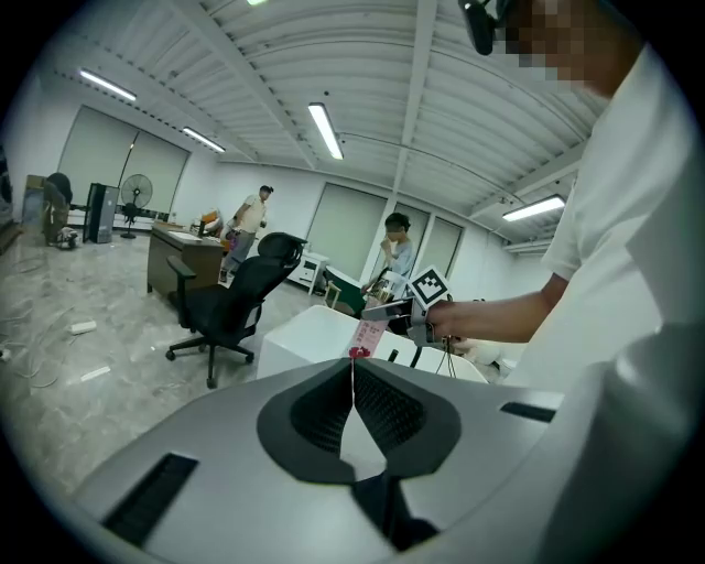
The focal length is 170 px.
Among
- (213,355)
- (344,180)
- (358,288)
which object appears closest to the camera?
(213,355)

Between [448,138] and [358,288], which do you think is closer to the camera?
[448,138]

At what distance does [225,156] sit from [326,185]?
3583 millimetres

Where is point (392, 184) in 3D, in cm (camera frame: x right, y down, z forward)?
(87.4, -205.6, 320.6)

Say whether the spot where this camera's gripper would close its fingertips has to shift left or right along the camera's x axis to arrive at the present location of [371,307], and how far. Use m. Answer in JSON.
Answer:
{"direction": "right", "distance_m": 0.038}

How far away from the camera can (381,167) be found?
2883mm

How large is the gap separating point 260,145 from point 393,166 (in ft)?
10.344

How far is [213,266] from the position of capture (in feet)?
4.334

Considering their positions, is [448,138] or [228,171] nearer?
[448,138]

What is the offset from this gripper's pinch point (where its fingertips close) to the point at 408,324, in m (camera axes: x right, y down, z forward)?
(0.112, 0.039, 0.228)

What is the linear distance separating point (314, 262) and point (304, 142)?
7.807 feet

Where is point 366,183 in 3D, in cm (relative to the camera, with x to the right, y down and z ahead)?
(33.2, -221.3, 345.2)

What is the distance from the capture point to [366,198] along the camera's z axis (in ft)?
11.495

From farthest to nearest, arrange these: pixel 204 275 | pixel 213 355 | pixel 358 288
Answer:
pixel 358 288 > pixel 204 275 > pixel 213 355

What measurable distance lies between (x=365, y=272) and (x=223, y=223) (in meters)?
4.239

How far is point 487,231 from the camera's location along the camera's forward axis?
3.151m

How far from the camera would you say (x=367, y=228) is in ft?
11.707

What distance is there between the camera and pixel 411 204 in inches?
133.06

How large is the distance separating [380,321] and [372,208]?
11.785 feet

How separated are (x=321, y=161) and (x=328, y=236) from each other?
1793mm

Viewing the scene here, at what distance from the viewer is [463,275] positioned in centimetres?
331.7

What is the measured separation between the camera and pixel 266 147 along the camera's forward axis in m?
3.046

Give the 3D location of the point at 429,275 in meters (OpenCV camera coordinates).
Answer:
(0.153, -0.010, 0.313)

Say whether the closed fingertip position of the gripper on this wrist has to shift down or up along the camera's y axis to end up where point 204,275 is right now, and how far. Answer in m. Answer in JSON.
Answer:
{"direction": "up", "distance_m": 0.099}

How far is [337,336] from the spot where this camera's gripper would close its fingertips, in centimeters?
94.5

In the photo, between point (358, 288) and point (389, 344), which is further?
point (358, 288)

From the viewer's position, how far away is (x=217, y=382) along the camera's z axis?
82.6 cm
